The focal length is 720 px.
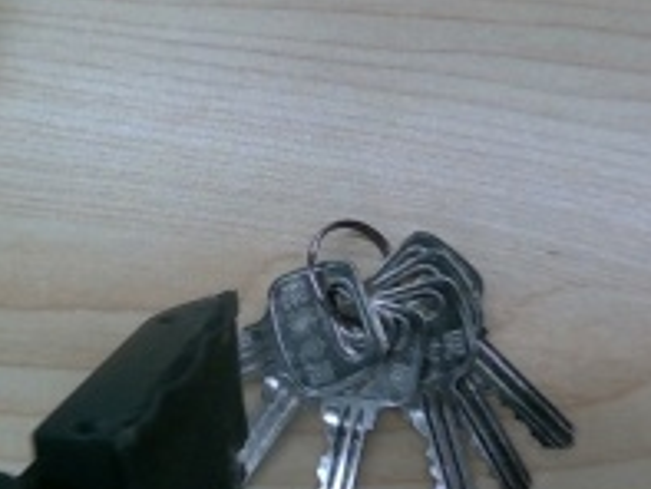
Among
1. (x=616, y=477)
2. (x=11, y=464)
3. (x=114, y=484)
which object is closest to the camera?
(x=114, y=484)

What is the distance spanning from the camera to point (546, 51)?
0.14 metres

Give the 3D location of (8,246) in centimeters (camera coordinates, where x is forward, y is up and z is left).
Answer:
(15.9, -0.1, 6.4)

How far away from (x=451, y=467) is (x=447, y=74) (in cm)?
7.9

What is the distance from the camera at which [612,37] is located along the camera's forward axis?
0.14 meters

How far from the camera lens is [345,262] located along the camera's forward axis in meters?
0.14

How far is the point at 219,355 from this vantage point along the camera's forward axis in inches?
3.58

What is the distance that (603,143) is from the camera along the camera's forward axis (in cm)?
14.0

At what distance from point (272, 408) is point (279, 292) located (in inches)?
0.92

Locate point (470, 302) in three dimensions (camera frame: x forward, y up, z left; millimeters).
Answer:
(136, -11, -28)

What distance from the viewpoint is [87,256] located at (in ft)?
0.51

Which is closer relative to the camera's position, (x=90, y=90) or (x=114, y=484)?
(x=114, y=484)

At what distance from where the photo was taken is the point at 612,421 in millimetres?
134

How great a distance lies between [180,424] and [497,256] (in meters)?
0.08

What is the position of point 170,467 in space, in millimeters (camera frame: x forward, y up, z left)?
(75, -23, 16)

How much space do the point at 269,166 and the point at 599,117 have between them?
0.222 ft

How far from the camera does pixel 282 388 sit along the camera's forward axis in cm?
14.2

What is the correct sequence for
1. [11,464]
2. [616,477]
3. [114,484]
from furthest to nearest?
[11,464] > [616,477] > [114,484]

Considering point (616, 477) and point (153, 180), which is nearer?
point (616, 477)

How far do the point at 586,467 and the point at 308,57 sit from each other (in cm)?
10.0

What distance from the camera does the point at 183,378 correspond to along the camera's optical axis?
80 millimetres

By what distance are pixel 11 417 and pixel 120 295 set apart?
3.4 centimetres

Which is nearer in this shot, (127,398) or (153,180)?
(127,398)
